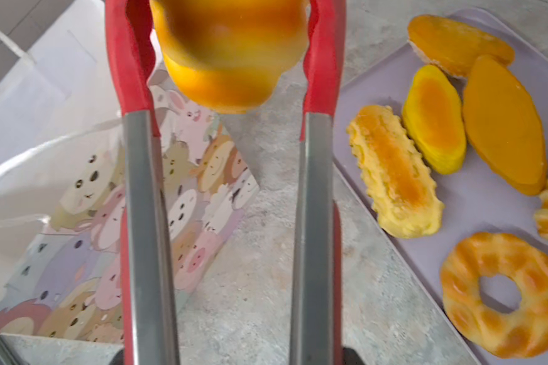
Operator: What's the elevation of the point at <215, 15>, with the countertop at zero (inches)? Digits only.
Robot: 15.7
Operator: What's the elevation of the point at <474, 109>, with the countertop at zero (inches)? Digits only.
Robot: 1.9
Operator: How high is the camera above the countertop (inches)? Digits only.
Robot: 19.1
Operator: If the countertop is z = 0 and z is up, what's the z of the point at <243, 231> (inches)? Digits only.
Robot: 0.0
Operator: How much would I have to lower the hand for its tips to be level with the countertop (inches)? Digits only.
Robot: 15.0
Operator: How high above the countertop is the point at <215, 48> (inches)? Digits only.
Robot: 15.4
